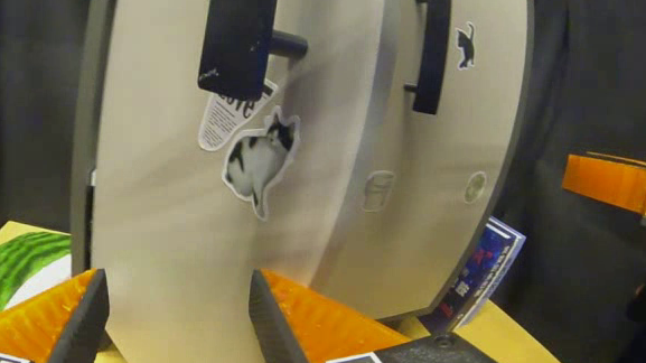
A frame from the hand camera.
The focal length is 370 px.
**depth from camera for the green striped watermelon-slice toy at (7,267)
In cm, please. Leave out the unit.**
31

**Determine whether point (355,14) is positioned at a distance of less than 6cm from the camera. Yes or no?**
no

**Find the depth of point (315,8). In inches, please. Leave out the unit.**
5

